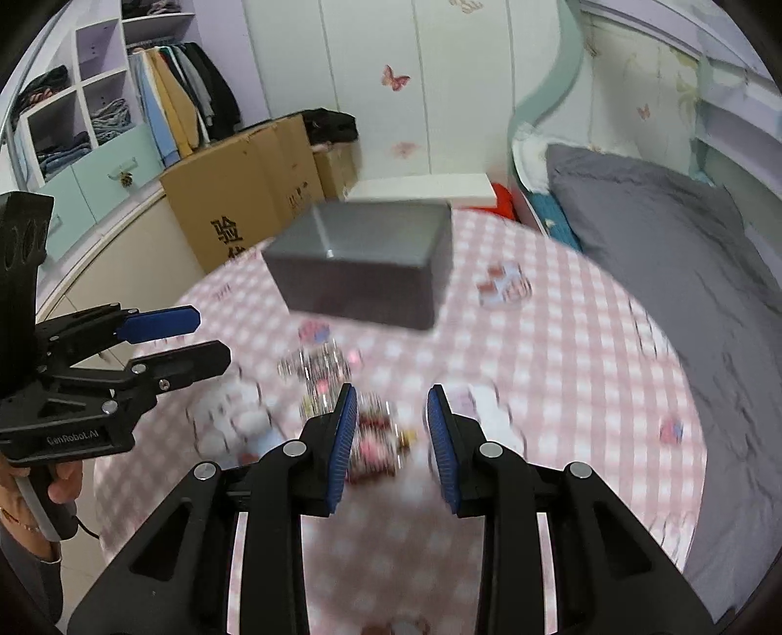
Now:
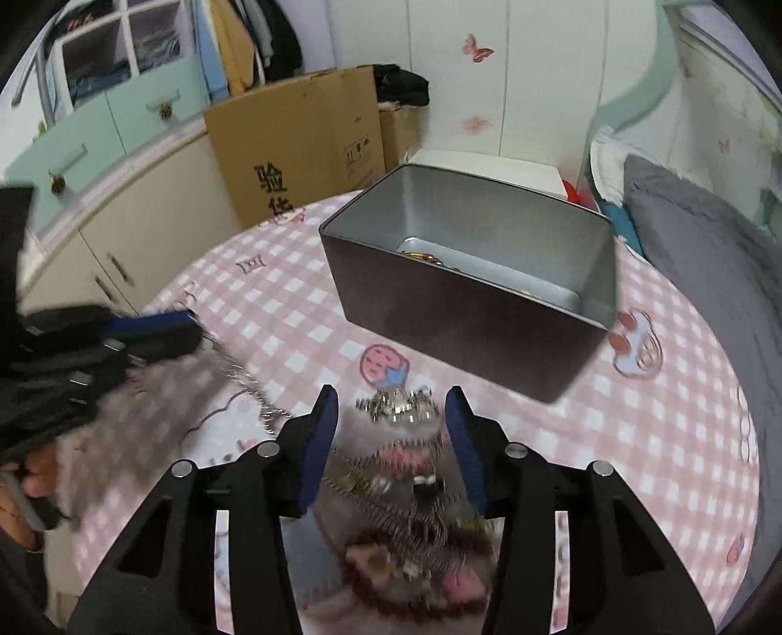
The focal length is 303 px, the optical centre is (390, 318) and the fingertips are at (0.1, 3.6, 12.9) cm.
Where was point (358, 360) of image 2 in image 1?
[297, 333]
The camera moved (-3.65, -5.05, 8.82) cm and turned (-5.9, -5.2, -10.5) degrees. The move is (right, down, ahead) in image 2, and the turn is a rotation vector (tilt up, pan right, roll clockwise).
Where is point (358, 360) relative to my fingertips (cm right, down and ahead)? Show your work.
Match in image 1: (297, 333)
Lens distortion: small
With the camera's turn undone = (297, 333) rotated by (5.9, 5.2, 10.5) degrees = (328, 288)
Parallax in y = 288 − 360 = -72 px
Pixels from centre = 288 − 318 = -30 px
Depth = (focal length × move down − pixels from centre × move ahead) ÷ parallax = (303 × (-5.05) − (-30) × 8.82) ÷ (-72) = (-1530.15 − (-264.6)) ÷ (-72) = -1265.55 ÷ (-72) = 17.6 cm
Right of the camera = (x − centre x) × depth ÷ focal length = (358 − 390) × 17.6 ÷ 303 = -1.9 cm
Down from the camera = (y − centre y) × depth ÷ focal length = (360 − 318) × 17.6 ÷ 303 = 2.4 cm
From the fingertips = (right, down, depth) − fingertips = (-1.9, 2.4, 17.6) − (0.1, 3.6, 12.9) = (-2.0, -1.2, 4.7) cm
Would closing now pinch that exact spot? no
